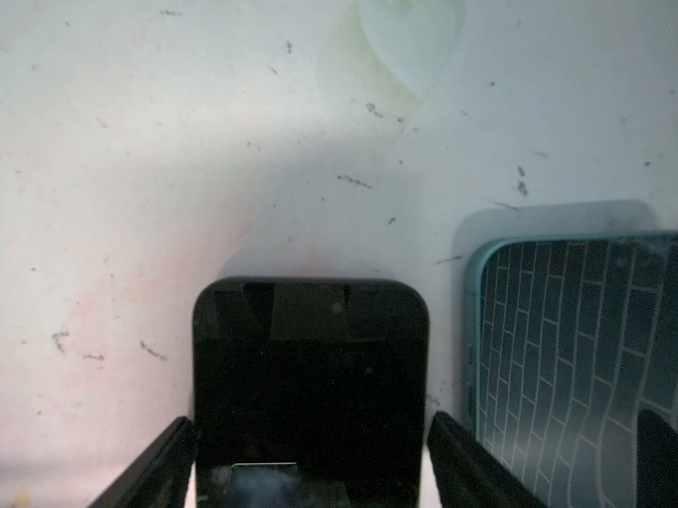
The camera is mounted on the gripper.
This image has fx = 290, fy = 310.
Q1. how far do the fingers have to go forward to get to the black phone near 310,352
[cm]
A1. ~0.5 cm.

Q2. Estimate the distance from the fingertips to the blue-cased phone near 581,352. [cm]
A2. ~9.1 cm.

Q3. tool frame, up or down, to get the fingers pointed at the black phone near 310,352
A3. Up.

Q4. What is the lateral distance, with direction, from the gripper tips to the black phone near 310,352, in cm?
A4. Right: 0.2 cm.

